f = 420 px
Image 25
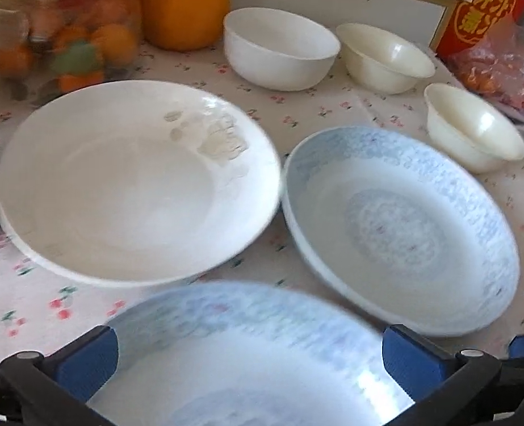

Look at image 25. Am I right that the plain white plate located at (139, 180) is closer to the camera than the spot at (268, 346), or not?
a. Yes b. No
b.
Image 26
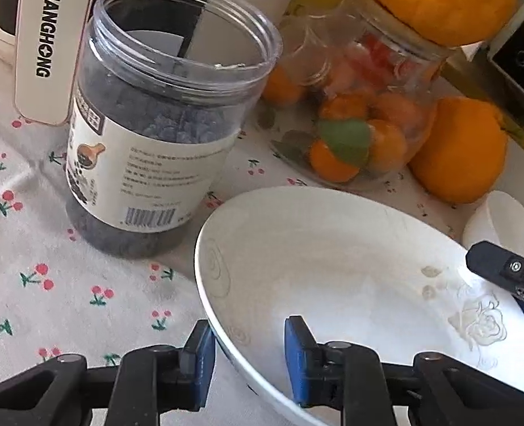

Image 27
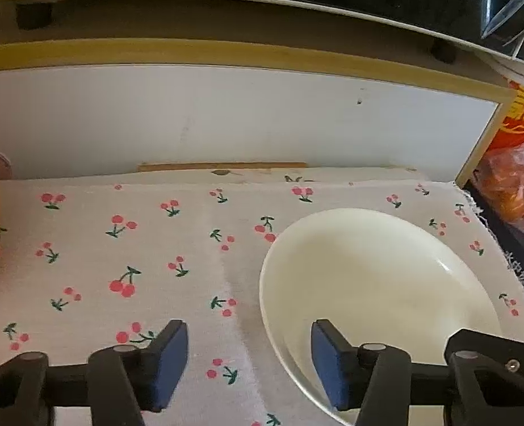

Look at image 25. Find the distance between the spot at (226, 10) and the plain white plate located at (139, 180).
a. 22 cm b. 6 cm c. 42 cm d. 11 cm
a.
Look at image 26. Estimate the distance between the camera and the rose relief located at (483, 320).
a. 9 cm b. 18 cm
b.
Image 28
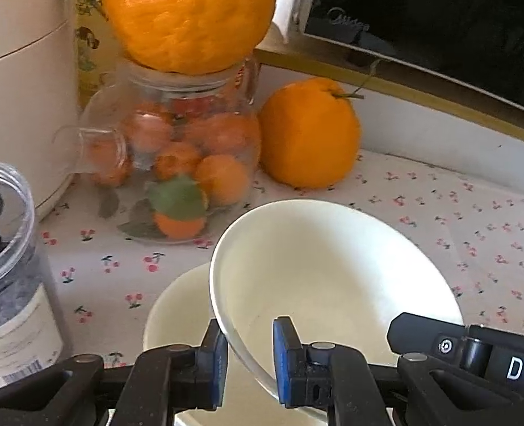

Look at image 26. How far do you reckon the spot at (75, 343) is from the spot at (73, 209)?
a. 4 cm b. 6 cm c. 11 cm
b.
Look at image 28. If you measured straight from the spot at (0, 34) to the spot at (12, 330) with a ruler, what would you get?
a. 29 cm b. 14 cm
b.
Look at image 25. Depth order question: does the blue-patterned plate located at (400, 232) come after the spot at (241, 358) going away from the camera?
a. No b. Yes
b.
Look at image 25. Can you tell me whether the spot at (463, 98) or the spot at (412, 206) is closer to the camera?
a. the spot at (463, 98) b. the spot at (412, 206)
b.
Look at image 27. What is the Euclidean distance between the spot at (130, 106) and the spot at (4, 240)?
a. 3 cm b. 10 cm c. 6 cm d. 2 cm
b.
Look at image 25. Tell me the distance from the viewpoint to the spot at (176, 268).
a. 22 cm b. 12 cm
a.
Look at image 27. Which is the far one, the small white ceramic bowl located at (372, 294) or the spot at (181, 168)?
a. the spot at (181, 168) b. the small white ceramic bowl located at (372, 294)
a.
